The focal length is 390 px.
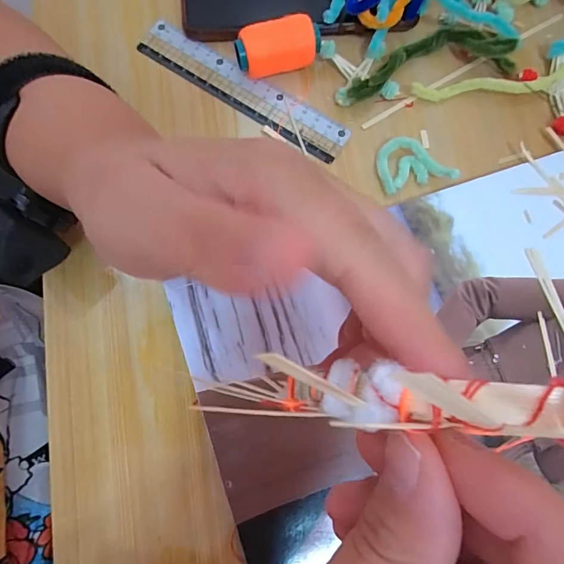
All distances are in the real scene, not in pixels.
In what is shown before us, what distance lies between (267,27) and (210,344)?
0.667ft

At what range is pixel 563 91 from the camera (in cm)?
27.3

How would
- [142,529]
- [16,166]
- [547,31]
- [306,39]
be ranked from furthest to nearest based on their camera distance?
[547,31] → [306,39] → [142,529] → [16,166]

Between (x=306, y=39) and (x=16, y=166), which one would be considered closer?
(x=16, y=166)

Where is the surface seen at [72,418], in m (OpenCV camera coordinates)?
(-0.122, 0.080, 0.228)

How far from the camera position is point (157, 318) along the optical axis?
243 mm

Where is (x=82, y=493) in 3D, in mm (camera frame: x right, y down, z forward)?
(-111, 118, 219)

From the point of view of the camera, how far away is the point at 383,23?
259 millimetres

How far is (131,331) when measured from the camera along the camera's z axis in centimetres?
24.1

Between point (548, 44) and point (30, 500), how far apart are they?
0.47 metres

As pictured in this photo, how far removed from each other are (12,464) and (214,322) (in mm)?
162

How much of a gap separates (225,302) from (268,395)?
0.06 metres

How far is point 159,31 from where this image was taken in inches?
10.88

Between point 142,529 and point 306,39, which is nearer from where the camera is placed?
point 142,529

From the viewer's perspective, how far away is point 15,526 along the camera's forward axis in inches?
9.47

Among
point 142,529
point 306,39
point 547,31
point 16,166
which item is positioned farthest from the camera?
point 547,31

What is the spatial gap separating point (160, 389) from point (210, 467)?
0.05m

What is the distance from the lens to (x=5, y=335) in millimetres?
282

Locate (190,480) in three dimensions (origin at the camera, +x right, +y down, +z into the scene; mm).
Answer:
(-51, 111, 219)

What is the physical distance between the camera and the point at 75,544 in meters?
0.21

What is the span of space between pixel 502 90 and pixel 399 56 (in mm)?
73

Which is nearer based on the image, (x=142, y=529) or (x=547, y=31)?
(x=142, y=529)

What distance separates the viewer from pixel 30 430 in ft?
0.86
